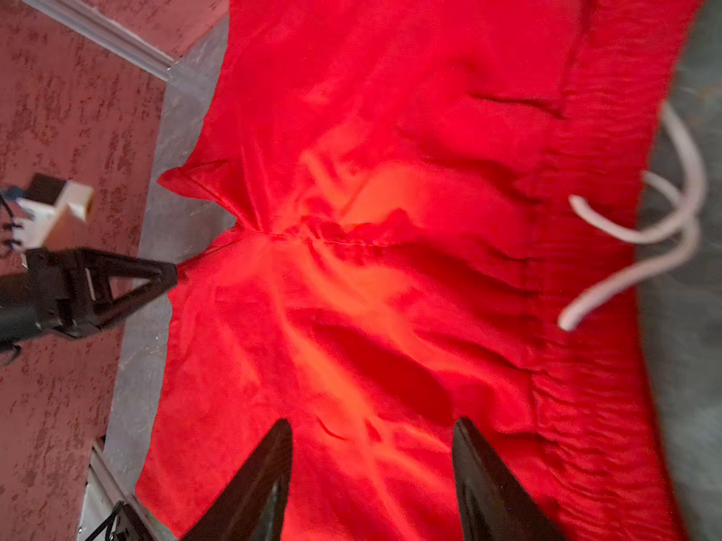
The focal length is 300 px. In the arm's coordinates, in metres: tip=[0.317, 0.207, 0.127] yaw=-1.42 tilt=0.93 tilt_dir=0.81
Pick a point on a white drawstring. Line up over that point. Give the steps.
White drawstring: at (681, 220)
Spot straight below the gripper: (472, 391)
Offset right in the image: about 0.096 m
Offset up in the image: about 0.077 m
Image right, in the arm's axes = (cos(yaw), sin(yaw)) = (cos(-1.42), sin(-1.42)) = (0.150, -0.989)
Image up, in the arm's axes = (-sin(yaw), cos(yaw)) = (0.989, 0.150)
Move = offset right * image right + offset up * image up = 0.096 * (0.150, -0.989) + 0.077 * (0.989, 0.150) = (0.091, -0.083) m
New position = tip + move = (0.317, 0.207) + (0.091, -0.083) = (0.408, 0.124) m
Length of the move = sqrt(0.091^2 + (-0.083)^2) = 0.123 m
Lined up already (within 0.02 m)? 0.123 >= 0.02, so no
